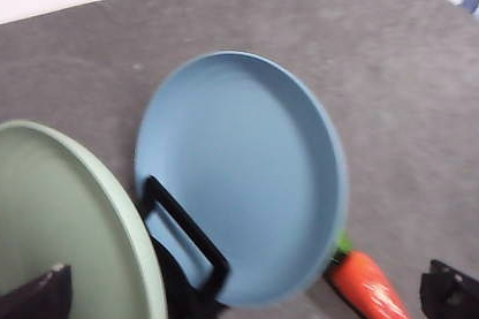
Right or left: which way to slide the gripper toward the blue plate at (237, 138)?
left
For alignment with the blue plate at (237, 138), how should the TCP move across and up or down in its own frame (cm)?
left 1.0, down 5.1
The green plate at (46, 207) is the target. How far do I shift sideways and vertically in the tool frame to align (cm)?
left 12.7, down 6.2
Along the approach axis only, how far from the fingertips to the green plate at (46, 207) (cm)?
18.5
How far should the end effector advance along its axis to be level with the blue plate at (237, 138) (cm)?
29.8
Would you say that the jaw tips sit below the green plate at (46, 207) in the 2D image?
yes
